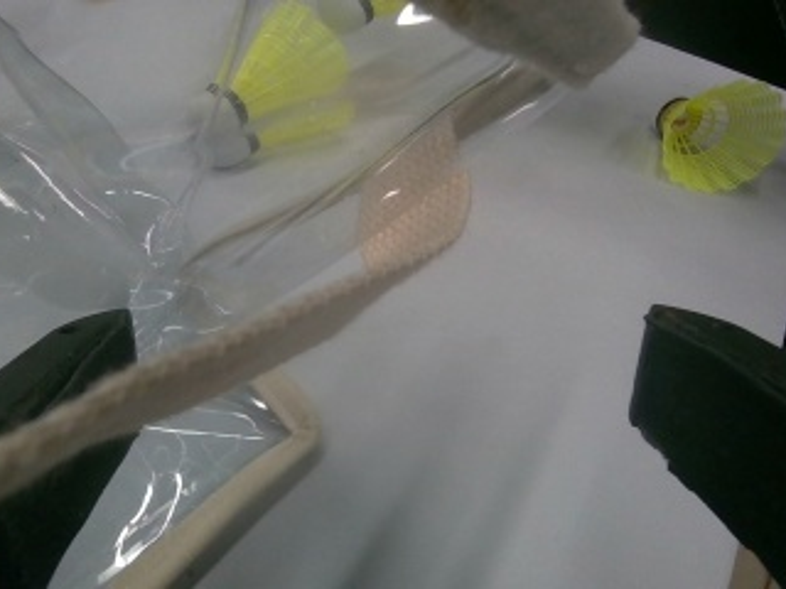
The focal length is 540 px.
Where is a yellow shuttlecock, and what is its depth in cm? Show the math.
Pixel: (723, 128)
Edge pixels: (710, 89), (739, 185)
Size in pixels = √((739 − 710)² + (185 − 89)²) = 100 px
Real size ≈ 6.1 cm
Distance from the camera = focal length × real size / size in pixels = 540 × 6.1 / 100 = 32.9 cm
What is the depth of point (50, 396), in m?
0.067
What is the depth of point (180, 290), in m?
0.207
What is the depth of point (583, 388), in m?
0.206
